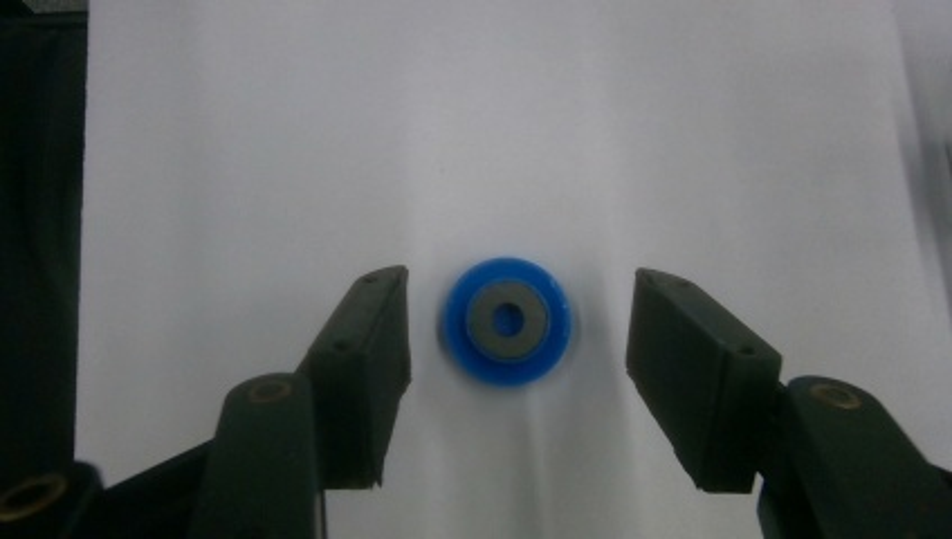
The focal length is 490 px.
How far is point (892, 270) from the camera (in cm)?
12.3
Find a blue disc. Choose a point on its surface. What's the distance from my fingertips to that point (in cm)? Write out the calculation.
Where the fingertips would meet: at (513, 298), depth ≈ 11.2 cm
Blue disc: at (506, 360), depth ≈ 11.5 cm
Forward = object depth − fingertip depth = 11.5 − 11.2 = 0.3 cm
Right of the fingertips ≈ -0.1 cm
Down from the fingertips ≈ 1.5 cm
Straight-line distance = √(forward² + right² + down²) = √(0.3² + (-0.1)² + 1.5²) = 1.5 cm
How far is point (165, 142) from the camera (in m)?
0.123
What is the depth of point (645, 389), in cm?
8.8
